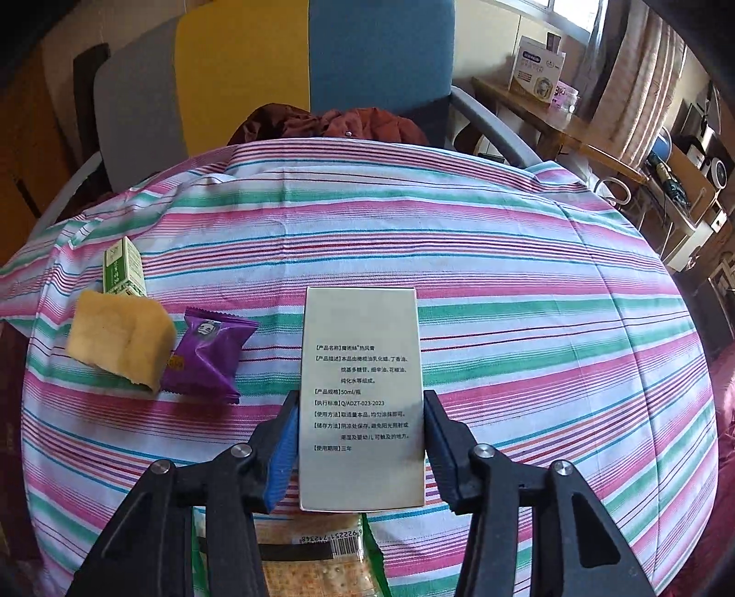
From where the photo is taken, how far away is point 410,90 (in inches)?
21.23

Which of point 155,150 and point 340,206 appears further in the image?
point 155,150

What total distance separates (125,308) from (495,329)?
0.256 metres

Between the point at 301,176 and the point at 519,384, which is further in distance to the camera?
the point at 301,176

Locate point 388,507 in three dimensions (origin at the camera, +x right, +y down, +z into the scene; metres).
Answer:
(0.010, 0.071, 0.090)

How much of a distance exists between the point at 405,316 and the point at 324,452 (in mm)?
67

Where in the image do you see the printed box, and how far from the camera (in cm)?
[361,399], 10.8 cm

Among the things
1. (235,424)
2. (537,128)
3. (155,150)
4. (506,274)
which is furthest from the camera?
(155,150)

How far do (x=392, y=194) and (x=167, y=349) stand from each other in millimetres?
237

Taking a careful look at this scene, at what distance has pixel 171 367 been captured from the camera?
0.137m

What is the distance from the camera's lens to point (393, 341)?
0.389 ft

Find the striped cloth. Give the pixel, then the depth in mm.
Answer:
[528, 321], 193 mm

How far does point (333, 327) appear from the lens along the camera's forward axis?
120mm

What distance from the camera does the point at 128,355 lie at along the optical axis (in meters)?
0.128

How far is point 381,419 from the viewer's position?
10.5cm

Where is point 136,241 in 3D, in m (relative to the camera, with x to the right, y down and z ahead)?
(-0.224, -0.079, 0.207)

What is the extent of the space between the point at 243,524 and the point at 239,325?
0.425 feet

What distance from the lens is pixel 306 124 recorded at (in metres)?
0.379

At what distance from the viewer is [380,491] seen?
9.3 cm
